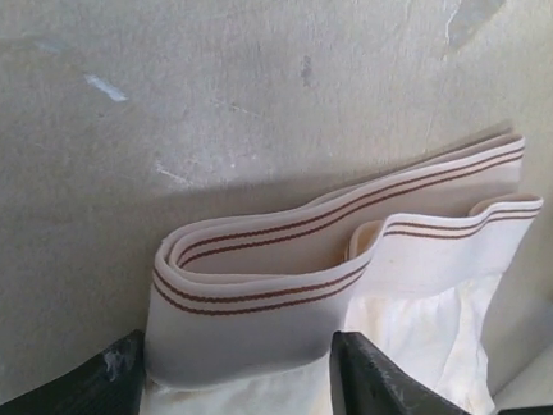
spatial distance the point at column 265, row 388 to the point at column 464, row 273 (centimetres): 8.0
spatial distance the point at column 426, row 393 to the point at column 539, row 375 (centimetres): 24.5
spatial distance the point at column 236, row 334 to the point at column 123, row 360 (centimetres): 2.7
the point at column 426, row 393 depth estimate (centimetres): 10.1
